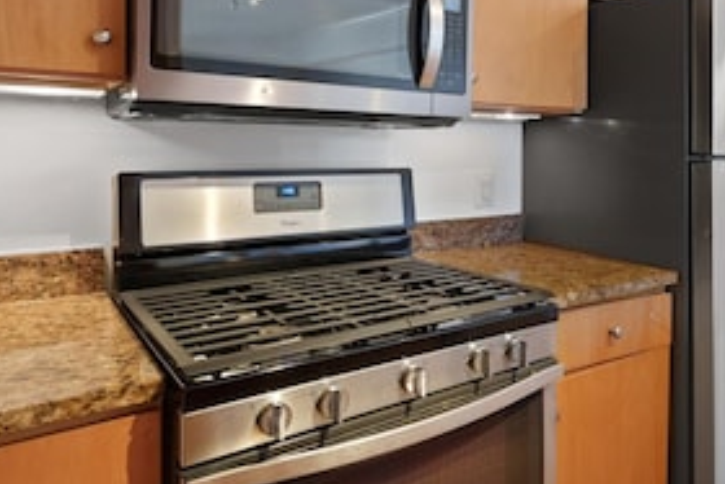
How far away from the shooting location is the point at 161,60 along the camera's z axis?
112 cm

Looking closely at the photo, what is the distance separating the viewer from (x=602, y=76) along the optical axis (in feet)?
5.72

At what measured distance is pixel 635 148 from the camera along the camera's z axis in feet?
5.49

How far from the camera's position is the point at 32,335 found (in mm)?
1203

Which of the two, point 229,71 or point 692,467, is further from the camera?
point 692,467

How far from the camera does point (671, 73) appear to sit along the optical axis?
60.4 inches

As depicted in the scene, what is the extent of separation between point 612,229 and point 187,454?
137 cm

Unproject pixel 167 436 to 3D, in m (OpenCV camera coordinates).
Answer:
(-0.27, 0.27, 0.99)

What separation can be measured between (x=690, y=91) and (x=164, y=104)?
1339 millimetres

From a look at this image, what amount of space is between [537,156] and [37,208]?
58.6 inches

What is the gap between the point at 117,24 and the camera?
3.79ft

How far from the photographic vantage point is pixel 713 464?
1.62 meters

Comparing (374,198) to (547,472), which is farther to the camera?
(374,198)

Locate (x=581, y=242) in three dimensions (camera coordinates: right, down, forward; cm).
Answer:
(74, -1, 190)

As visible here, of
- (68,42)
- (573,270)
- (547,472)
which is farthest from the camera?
(573,270)

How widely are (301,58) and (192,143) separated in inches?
16.9

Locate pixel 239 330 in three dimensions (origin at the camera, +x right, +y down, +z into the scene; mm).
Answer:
(-201, 140, 1136)

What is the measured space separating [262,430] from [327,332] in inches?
7.4

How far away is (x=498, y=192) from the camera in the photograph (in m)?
2.07

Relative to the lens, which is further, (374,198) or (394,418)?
(374,198)

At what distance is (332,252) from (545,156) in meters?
0.88

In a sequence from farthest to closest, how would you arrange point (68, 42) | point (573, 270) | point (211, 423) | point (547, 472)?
point (573, 270)
point (547, 472)
point (68, 42)
point (211, 423)

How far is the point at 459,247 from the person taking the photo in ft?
6.51
